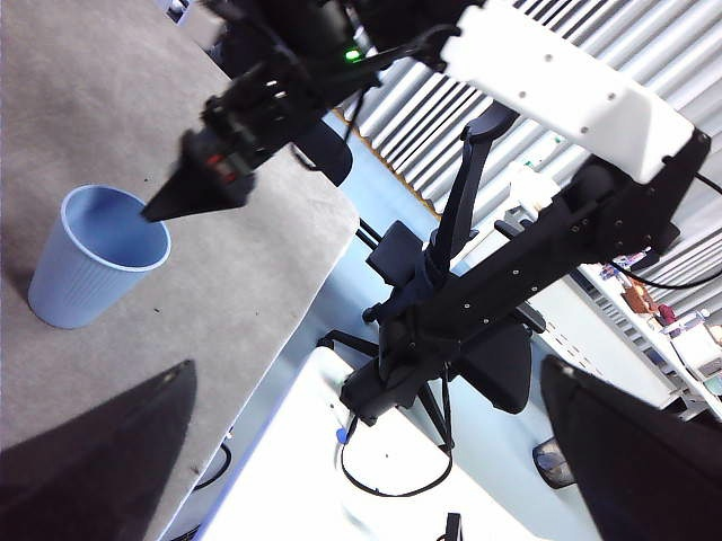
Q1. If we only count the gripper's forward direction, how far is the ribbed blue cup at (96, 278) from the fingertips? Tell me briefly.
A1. Approximately 24.5 centimetres.

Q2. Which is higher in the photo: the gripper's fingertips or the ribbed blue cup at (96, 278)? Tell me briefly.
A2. The ribbed blue cup at (96, 278) is higher in the photo.

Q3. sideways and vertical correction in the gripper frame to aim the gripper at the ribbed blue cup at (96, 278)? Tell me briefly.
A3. It's 20.5 centimetres left and 6.9 centimetres down.

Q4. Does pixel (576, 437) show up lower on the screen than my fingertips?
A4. Yes.

